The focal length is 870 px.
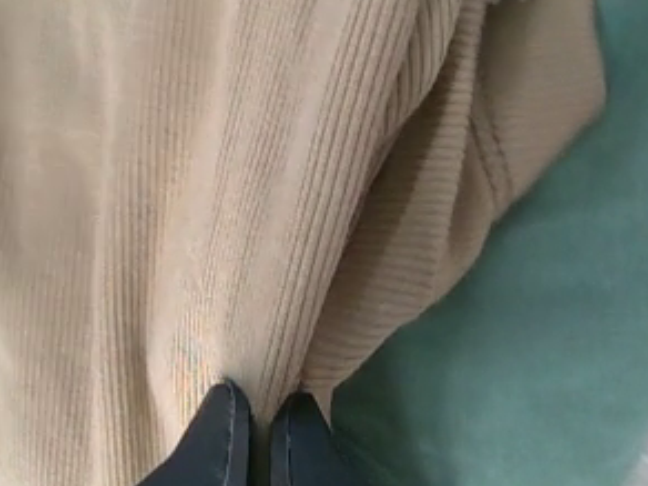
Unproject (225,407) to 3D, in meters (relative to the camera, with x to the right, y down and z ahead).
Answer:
(-0.014, 0.024, 0.123)

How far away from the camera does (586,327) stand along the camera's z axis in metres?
0.167

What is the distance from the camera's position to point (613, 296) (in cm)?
16.5

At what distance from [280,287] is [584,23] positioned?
2.72 inches

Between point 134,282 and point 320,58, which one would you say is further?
point 134,282

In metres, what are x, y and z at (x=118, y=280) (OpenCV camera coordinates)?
(-0.037, 0.007, 0.153)

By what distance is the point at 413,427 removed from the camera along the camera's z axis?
0.175m

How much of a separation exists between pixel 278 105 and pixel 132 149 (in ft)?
0.107

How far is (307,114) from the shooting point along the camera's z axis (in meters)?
0.124

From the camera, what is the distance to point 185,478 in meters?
0.095

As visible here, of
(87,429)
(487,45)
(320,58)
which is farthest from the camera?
(87,429)

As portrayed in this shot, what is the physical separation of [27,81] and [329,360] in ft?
0.262

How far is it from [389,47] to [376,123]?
1.0 cm

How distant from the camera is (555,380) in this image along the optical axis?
171 millimetres

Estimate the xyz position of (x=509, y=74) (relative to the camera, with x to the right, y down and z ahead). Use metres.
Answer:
(0.030, -0.027, 0.145)

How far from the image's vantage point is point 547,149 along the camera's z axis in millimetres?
151

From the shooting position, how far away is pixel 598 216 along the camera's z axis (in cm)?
16.0

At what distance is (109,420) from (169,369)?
0.021 m

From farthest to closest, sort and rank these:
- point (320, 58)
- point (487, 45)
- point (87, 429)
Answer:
point (87, 429) > point (487, 45) > point (320, 58)

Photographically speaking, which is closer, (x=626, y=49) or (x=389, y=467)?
(x=626, y=49)

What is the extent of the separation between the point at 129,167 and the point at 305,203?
0.039 m

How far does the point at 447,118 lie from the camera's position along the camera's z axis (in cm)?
13.5
